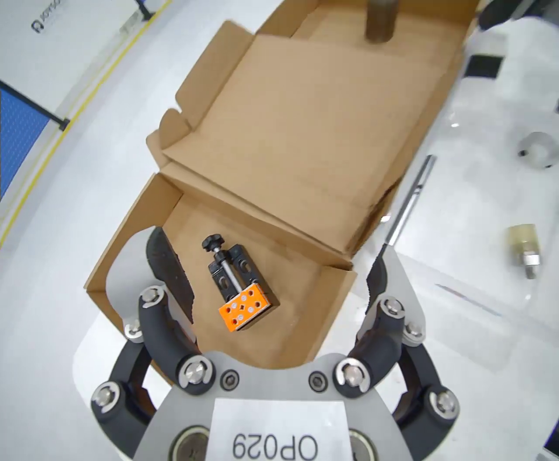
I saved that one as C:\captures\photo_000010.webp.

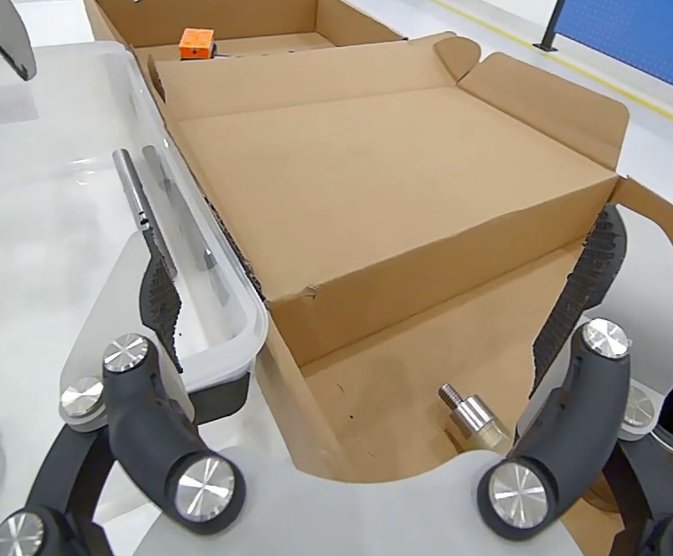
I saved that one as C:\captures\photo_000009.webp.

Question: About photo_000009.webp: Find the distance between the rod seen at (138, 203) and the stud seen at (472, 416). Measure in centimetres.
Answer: 27.3 cm

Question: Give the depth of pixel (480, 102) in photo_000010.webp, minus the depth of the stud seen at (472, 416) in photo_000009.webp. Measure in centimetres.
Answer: 4.0 cm

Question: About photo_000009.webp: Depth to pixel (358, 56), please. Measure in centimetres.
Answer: 42.0 cm

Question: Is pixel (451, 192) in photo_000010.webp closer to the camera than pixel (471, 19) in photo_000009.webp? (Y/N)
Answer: Y

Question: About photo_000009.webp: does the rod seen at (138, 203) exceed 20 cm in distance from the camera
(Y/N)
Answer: Y

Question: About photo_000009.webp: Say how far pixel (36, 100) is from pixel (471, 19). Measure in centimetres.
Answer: 325.5 cm

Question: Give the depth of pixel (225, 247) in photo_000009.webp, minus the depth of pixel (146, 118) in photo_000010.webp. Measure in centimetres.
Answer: -134.5 cm

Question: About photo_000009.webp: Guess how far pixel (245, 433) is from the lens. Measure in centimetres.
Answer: 23.8 cm

